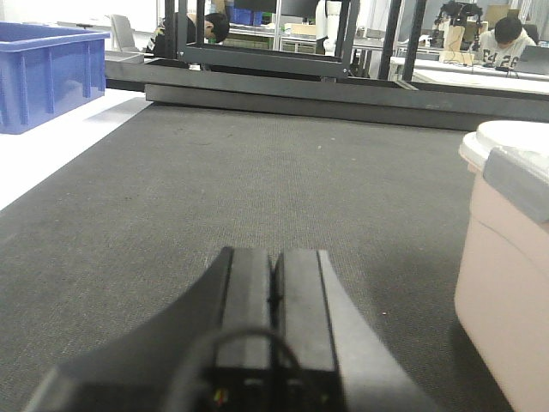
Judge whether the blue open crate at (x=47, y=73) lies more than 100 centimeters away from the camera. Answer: No
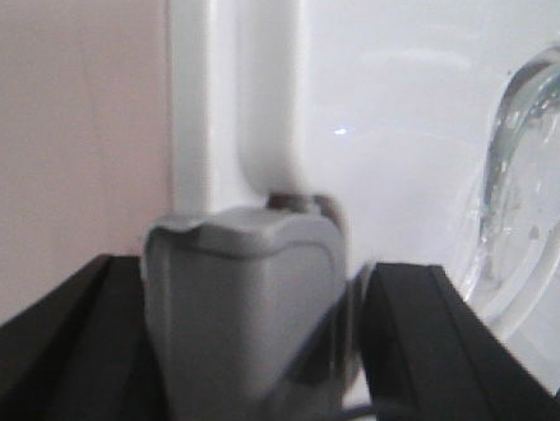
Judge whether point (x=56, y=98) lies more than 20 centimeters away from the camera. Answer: No
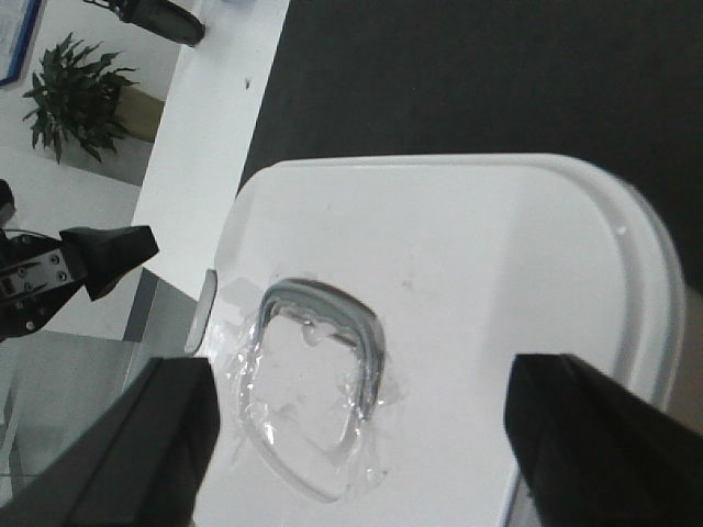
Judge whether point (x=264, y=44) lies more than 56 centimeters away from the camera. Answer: Yes
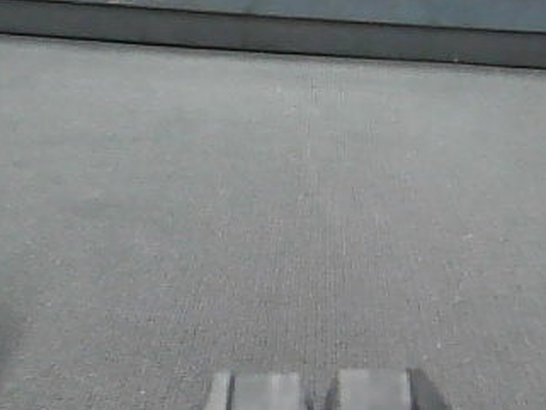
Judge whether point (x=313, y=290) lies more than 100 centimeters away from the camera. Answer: No
